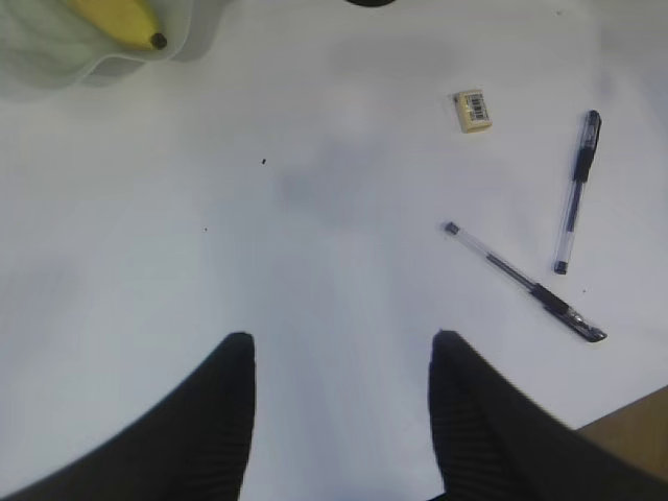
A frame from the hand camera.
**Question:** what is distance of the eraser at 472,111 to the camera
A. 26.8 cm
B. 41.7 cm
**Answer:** B

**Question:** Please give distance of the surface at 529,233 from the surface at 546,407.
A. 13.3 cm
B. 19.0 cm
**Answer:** A

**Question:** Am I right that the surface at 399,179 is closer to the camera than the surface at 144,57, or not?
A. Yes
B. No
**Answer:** B

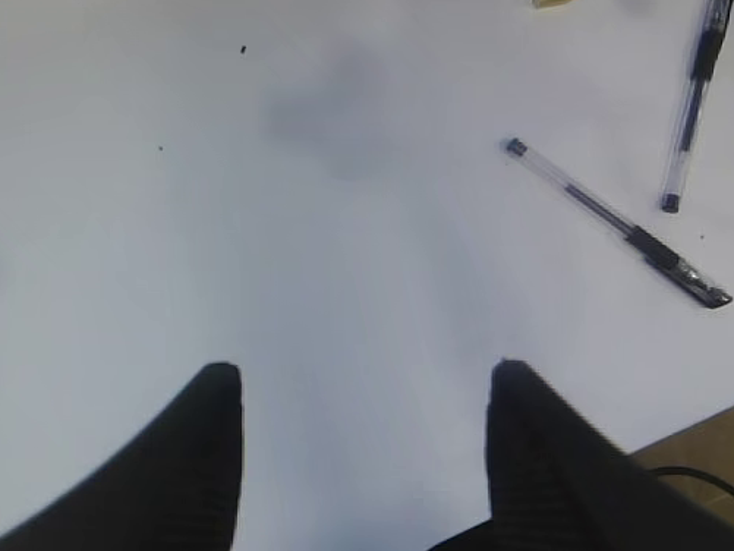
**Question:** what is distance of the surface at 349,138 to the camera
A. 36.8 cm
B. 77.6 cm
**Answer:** A

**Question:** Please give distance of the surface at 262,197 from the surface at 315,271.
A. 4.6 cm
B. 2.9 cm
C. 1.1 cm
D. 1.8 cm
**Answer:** A

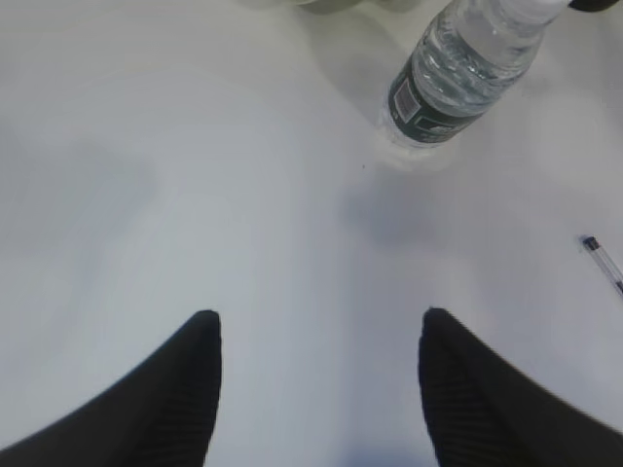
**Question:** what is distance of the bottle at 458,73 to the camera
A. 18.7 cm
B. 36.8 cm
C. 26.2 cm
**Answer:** C

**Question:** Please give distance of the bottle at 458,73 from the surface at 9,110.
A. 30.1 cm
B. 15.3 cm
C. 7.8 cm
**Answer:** A

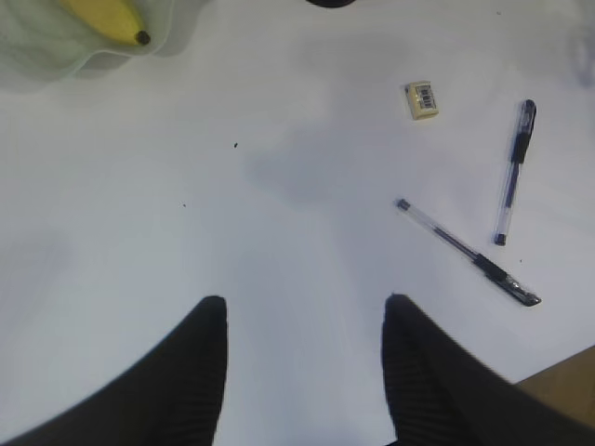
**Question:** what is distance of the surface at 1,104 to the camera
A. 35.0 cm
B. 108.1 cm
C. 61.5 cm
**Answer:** A

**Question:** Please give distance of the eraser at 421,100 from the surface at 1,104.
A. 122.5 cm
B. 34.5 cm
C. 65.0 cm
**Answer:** B

